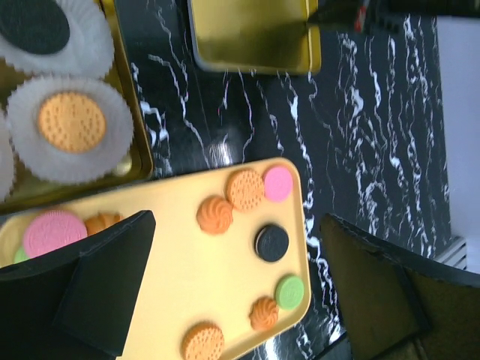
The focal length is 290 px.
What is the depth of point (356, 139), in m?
0.44
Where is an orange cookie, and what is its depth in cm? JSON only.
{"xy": [71, 122], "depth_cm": 23.2}
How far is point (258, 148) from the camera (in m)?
0.35
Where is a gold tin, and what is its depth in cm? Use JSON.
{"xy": [143, 150], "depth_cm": 24.9}
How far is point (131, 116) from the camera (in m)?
0.25
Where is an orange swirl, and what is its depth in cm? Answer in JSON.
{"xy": [214, 215], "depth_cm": 30.8}
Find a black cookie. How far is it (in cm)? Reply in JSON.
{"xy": [31, 22], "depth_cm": 21.5}
